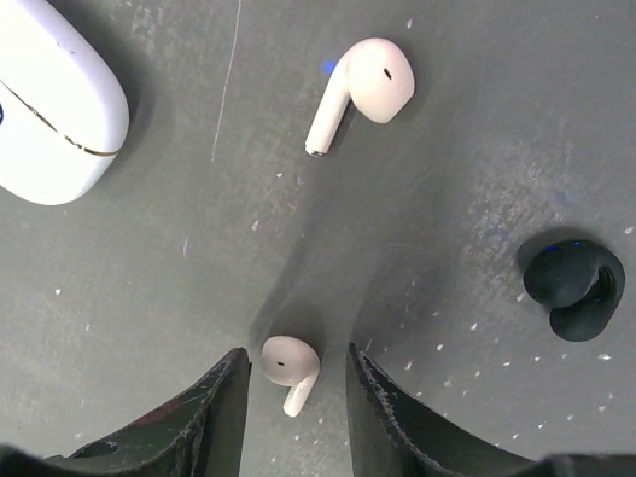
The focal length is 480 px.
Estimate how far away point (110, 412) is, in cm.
18.5
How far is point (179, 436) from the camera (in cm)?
8.0
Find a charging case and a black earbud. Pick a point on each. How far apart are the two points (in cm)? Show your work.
Charging case: at (21, 93), depth ≈ 11.0 cm
Black earbud: at (576, 277), depth ≈ 11.5 cm
Gap across the image ≈ 14.0 cm
Depth gap = 11.5 − 11.0 = 0.5 cm
Total distance = √(gap across the image² + depth gap²) = √(14.0² + 0.5²) = 14.0 cm
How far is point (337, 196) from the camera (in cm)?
12.9
